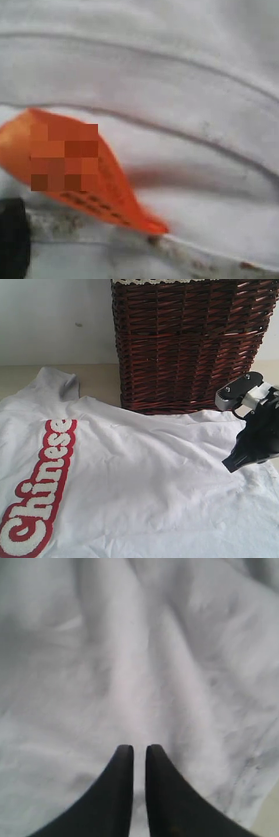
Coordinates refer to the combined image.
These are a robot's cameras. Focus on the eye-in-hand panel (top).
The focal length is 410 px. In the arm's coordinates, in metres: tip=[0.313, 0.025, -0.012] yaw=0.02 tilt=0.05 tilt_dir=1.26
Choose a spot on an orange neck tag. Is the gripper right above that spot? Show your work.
Orange neck tag: at (69, 168)
Going straight down, the gripper lands at: (191, 225)
Offset right in the picture ≈ -0.031 m
Offset up in the picture ≈ 0.024 m
Picture right, in the arm's axes = (cos(yaw), sin(yaw)) = (cos(0.02), sin(0.02)) = (1.000, 0.020)
Picture up, in the arm's axes = (-sin(yaw), cos(yaw)) = (-0.020, 1.000)
Move = offset right × picture right + offset up × picture up = -0.031 × (1.000, 0.020) + 0.024 × (-0.020, 1.000) = (-0.031, 0.023) m
Goal = tip + move = (0.313, 0.025) + (-0.031, 0.023) = (0.282, 0.048) m
Distance to move = √((-0.031)² + 0.023²) = 0.039 m
Lined up (within 0.02 m)? 0.039 ≥ 0.02, so no
